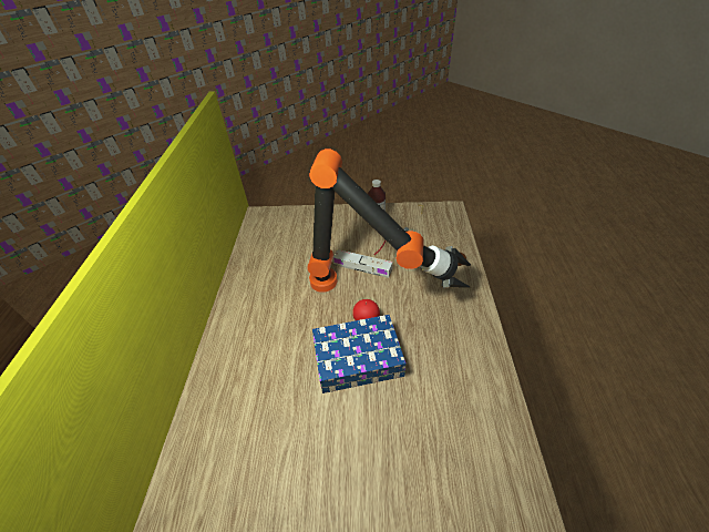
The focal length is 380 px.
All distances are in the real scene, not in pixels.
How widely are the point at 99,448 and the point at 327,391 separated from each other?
491 millimetres

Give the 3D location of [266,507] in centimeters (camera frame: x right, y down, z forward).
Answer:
(-18.8, 51.4, 81.5)

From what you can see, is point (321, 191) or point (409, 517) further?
point (321, 191)

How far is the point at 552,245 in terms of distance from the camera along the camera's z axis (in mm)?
2587

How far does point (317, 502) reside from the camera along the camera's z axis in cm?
81.7

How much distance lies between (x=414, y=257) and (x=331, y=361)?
34.1 cm

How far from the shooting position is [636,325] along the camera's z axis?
2.11 metres

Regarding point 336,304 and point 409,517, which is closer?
point 409,517

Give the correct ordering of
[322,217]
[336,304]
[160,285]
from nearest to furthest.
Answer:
[160,285]
[322,217]
[336,304]

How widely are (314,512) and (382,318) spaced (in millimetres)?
485

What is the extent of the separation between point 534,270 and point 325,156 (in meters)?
1.96

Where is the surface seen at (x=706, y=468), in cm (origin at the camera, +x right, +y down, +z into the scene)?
(147.3, 84.7, 159.9)

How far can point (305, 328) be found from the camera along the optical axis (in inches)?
44.81

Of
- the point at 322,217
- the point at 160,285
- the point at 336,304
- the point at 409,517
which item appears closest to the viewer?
the point at 409,517

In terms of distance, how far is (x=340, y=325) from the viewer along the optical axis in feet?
3.47

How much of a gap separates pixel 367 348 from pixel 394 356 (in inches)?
2.95

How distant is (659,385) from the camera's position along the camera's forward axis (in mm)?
1862

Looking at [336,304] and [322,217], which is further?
[336,304]

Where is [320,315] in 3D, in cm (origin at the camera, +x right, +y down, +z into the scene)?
(-10.4, 15.1, 117.1)

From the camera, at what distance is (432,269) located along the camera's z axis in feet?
3.35

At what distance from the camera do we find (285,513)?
2.640 feet

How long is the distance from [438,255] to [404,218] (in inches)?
19.47

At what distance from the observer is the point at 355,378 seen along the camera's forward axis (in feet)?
3.18
